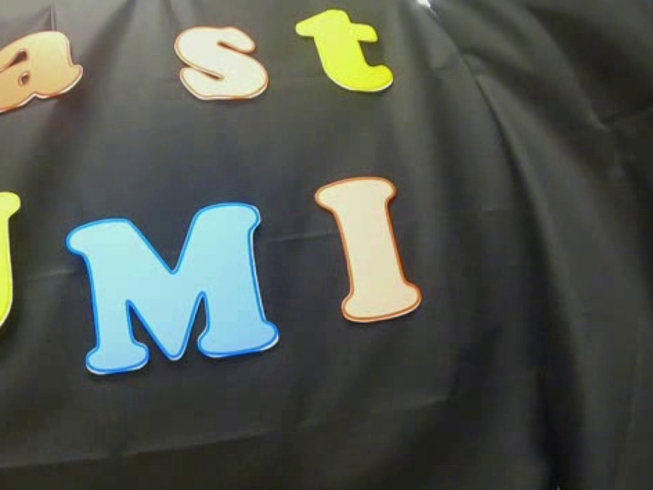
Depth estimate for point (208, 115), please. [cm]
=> Depth: 89.6 centimeters.
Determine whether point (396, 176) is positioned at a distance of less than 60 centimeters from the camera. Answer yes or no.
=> no
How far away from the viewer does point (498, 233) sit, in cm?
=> It's 100.1 centimeters away.
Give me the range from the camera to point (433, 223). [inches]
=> 38.1 inches or so.
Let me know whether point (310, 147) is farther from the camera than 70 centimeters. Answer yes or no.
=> yes
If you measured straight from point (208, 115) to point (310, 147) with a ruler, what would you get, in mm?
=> The distance is about 225 millimeters.
